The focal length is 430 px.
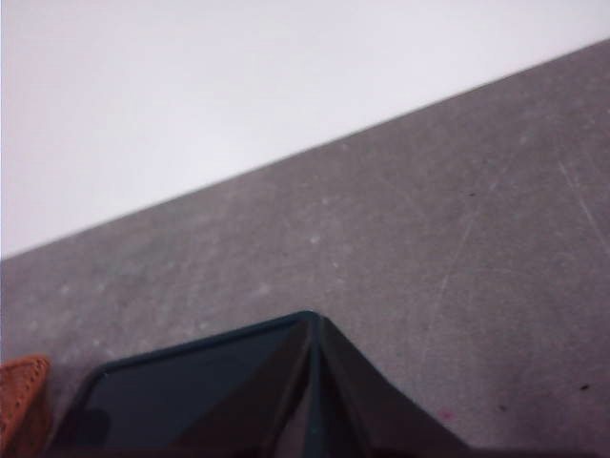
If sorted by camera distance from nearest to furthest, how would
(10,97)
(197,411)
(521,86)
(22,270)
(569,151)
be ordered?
1. (197,411)
2. (569,151)
3. (521,86)
4. (10,97)
5. (22,270)

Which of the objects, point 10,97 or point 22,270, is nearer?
point 10,97

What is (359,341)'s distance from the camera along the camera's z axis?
37.6cm

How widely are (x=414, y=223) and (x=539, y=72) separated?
1.219 ft

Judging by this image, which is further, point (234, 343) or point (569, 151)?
point (569, 151)

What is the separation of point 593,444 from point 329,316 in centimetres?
22.3

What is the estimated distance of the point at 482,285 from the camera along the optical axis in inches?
14.75

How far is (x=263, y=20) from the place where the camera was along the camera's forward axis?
2.120 ft

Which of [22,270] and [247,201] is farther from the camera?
[22,270]

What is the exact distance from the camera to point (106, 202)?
819mm

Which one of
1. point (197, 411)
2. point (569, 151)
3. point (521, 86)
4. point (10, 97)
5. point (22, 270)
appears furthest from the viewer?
point (22, 270)

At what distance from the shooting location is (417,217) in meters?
0.48

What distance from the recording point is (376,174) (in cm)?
59.6

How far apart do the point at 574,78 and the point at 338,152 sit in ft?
1.14

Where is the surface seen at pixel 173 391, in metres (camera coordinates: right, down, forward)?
(-0.128, 0.150, 0.398)

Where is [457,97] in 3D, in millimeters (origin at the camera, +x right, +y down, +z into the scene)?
(232, -209, 694)

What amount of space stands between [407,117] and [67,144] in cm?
58.6

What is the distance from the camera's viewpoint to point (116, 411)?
407 mm

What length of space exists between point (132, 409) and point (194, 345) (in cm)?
7.6

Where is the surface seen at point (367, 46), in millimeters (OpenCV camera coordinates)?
(83, -279, 665)

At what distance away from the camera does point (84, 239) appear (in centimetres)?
80.4

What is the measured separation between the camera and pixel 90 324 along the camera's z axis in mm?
562

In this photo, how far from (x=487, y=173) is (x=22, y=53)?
711mm
